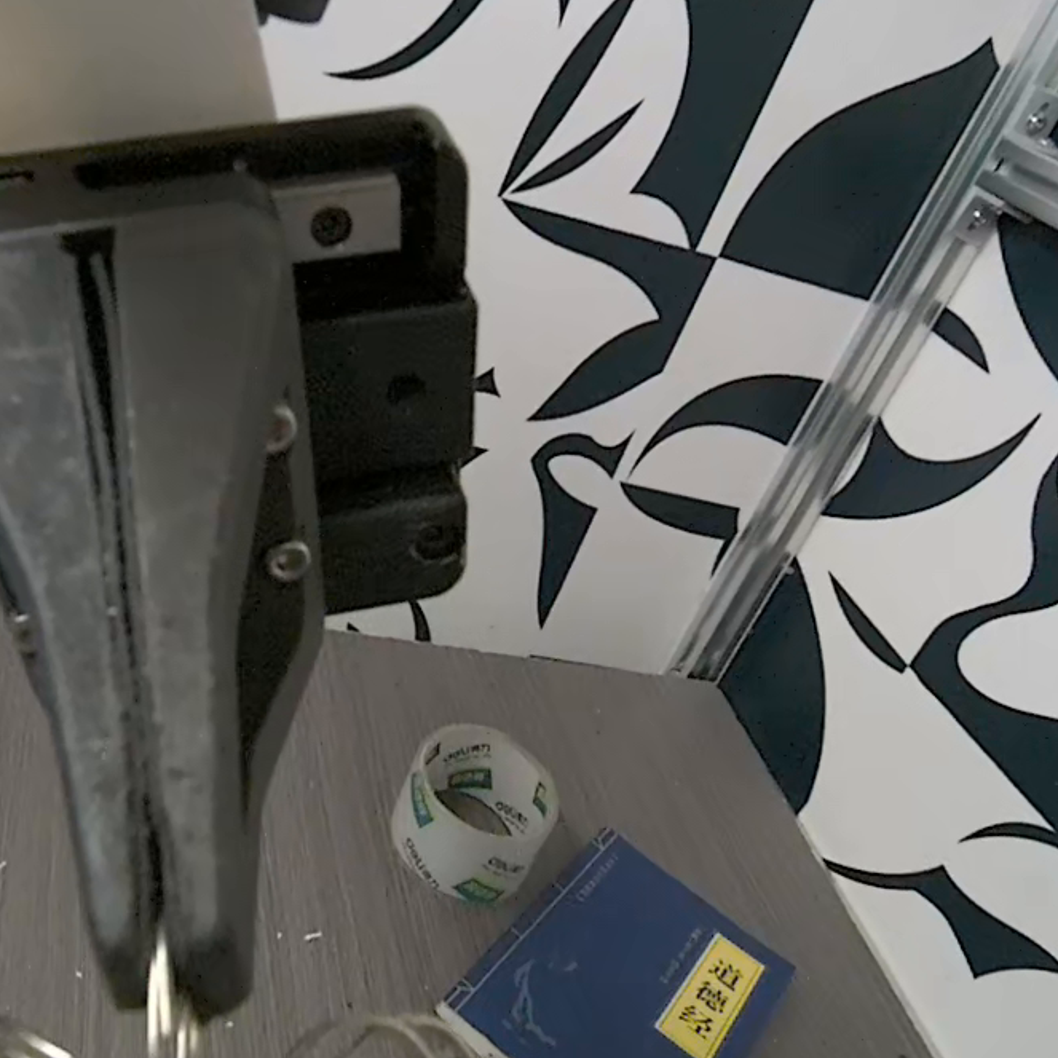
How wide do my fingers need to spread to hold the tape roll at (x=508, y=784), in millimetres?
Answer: 83 millimetres
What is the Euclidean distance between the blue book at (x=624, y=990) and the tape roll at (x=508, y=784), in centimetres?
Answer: 13.0 centimetres
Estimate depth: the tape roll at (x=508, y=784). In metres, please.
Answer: 0.651 metres
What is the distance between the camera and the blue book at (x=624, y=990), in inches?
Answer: 22.5 inches
